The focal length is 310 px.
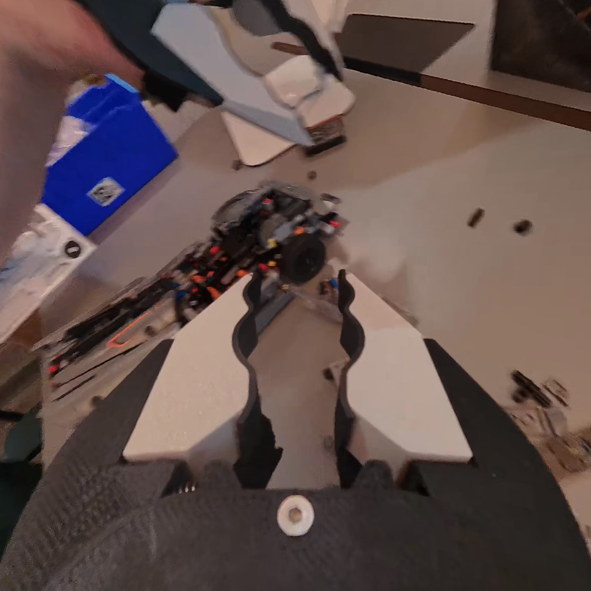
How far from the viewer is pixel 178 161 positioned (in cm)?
52.5

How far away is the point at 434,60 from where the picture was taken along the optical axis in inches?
15.04

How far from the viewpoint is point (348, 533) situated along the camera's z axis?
0.151 feet

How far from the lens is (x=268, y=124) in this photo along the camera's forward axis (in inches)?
7.45

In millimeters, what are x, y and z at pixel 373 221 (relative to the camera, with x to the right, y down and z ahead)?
(76, -71, 296)

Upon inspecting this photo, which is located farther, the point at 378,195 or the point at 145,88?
the point at 378,195

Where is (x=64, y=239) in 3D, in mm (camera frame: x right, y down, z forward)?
(-257, -62, 347)

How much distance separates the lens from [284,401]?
0.792 feet

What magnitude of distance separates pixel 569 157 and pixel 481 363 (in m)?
0.19

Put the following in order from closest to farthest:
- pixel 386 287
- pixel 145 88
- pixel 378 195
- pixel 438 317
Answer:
pixel 145 88, pixel 438 317, pixel 386 287, pixel 378 195

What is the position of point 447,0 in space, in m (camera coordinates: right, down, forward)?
(0.212, -0.411, 0.436)

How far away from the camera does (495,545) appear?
4.5cm

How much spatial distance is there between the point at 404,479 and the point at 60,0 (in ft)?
0.83

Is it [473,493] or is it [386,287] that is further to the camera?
[386,287]

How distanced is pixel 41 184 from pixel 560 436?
0.42 m

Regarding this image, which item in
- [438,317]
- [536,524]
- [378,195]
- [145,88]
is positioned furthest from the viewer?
[378,195]

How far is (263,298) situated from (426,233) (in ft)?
0.50

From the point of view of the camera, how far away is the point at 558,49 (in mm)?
269

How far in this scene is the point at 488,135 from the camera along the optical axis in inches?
11.51

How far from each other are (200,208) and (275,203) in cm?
16.7

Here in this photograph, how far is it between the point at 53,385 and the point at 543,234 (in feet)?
1.32

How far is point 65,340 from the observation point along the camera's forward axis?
0.25m

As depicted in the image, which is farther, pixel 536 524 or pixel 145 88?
pixel 145 88
